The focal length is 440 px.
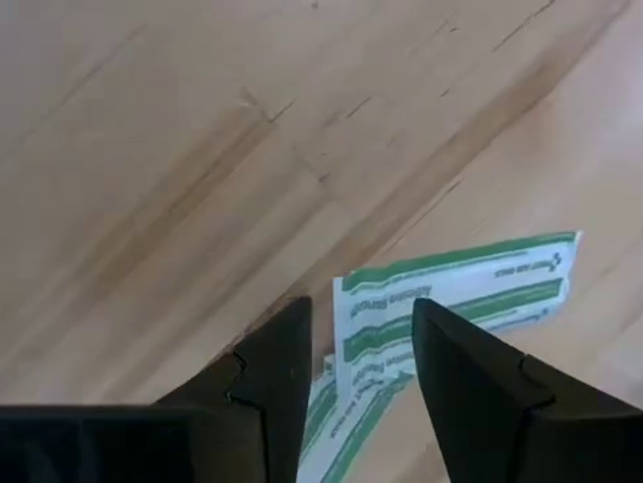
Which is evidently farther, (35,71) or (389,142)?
(389,142)

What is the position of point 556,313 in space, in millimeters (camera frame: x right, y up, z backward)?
(79, -24, -145)

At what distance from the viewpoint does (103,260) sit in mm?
82

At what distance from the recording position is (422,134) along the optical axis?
96mm

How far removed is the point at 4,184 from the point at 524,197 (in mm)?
116

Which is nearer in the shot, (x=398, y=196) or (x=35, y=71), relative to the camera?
(x=35, y=71)

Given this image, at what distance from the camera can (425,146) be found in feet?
0.320

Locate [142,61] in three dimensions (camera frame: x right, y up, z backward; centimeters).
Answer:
(-2.9, 2.9, -7.1)

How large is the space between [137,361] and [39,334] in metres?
0.020

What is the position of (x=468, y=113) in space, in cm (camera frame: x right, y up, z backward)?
(3.3, 2.9, -9.8)

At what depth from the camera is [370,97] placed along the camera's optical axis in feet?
0.288

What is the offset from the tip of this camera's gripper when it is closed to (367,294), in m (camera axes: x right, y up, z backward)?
(0.001, 0.007, 0.000)

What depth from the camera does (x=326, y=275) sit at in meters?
0.103

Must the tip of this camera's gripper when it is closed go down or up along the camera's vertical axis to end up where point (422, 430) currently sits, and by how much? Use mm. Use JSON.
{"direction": "down", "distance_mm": 43}

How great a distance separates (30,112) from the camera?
6.8 cm

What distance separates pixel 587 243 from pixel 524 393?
0.311ft

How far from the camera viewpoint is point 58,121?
0.070m

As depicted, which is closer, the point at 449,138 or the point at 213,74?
the point at 213,74

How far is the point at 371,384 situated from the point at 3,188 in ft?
0.323

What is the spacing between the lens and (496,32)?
0.092 m

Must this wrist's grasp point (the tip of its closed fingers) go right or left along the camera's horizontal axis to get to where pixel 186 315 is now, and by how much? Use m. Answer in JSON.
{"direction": "left", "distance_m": 0.039}

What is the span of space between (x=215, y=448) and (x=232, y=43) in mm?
63

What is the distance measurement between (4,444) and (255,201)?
60mm

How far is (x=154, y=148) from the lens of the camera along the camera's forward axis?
3.03 inches

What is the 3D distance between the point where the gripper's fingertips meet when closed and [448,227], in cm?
3.2
